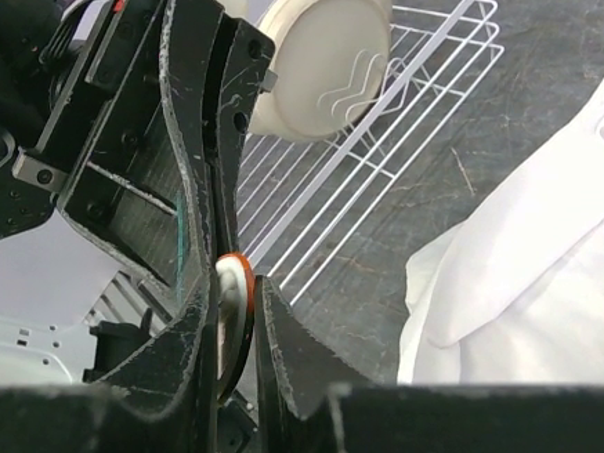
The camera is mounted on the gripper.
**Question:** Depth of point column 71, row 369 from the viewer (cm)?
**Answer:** 46.9cm or so.

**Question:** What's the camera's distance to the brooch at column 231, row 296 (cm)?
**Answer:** Looks like 14.8cm.

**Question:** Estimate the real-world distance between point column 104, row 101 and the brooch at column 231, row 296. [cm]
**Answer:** It comes to 10.6cm.

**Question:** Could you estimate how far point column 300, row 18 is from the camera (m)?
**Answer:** Close to 0.525m.

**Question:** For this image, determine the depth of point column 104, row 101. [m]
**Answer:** Somewhere near 0.204m.

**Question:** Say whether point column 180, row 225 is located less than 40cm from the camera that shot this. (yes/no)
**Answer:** yes

